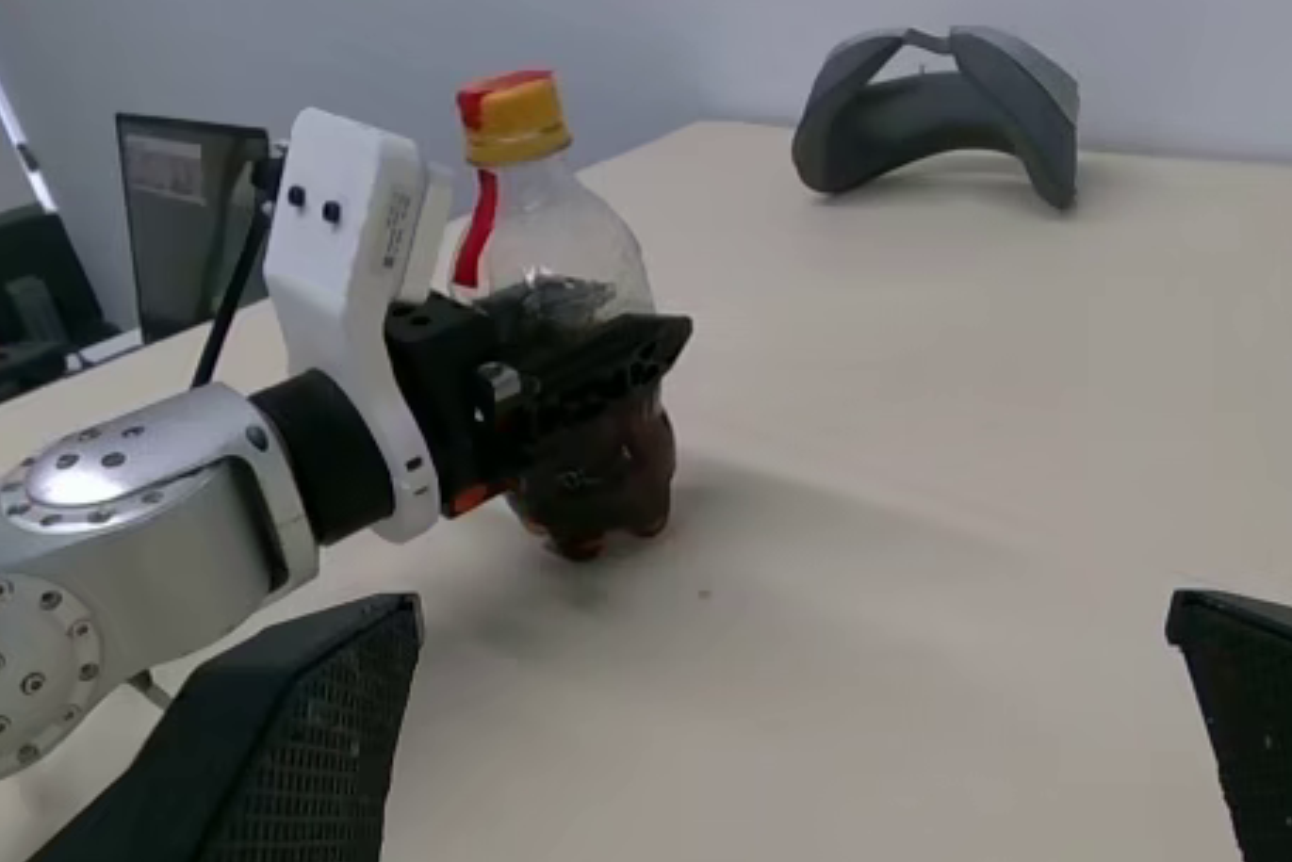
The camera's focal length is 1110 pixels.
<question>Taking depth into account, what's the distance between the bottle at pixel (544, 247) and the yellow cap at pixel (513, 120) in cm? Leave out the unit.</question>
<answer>3.8</answer>
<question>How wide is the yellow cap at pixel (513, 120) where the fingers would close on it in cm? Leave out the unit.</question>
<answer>2.9</answer>
